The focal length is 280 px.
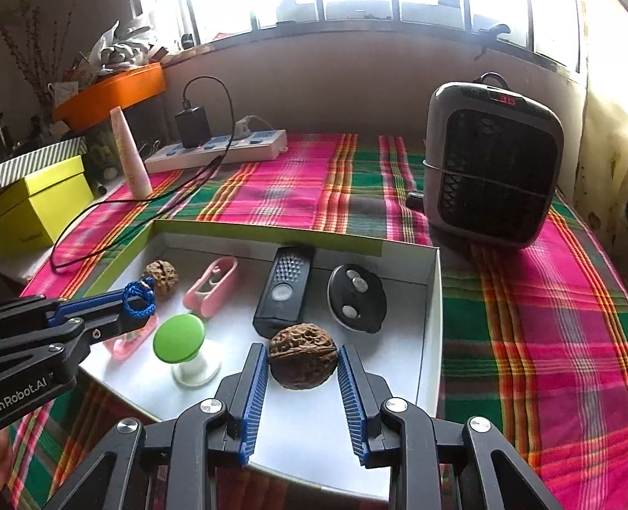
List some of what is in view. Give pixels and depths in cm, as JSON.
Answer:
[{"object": "orange shelf", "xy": [114, 90], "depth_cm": 36.6}, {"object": "plain grey-brown wall", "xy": [325, 79], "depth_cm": 47.1}, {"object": "plaid-covered counter", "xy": [531, 340], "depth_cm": 14.8}]

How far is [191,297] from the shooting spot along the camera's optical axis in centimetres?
18.5

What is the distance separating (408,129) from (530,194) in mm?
377

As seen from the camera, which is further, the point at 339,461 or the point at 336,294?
the point at 336,294

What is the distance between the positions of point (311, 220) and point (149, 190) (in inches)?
10.57

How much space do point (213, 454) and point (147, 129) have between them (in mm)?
677

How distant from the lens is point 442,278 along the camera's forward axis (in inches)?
7.82

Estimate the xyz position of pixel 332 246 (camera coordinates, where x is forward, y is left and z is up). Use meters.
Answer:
(0.195, -0.013, 0.006)

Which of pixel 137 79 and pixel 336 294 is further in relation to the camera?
pixel 137 79

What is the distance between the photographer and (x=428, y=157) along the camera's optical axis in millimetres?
208

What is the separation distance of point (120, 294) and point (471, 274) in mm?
243

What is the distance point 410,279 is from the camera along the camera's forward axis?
0.19 meters

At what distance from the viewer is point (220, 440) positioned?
6.3 centimetres

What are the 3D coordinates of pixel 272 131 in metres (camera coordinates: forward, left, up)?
(0.428, 0.065, 0.203)

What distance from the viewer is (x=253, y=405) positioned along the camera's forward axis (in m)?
0.08

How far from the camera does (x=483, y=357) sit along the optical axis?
0.479 ft

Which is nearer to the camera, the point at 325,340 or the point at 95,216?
the point at 325,340

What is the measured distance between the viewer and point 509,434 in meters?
0.10
